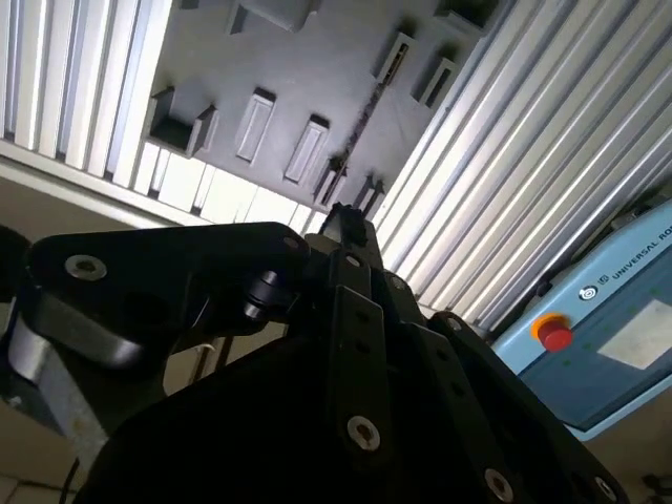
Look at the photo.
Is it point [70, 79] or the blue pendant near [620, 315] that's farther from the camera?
the blue pendant near [620, 315]

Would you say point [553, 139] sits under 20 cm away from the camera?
no

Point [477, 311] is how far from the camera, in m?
0.45 m

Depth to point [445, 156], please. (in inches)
14 in

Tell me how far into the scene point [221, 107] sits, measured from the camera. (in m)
0.33 m

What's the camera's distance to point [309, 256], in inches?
4 in

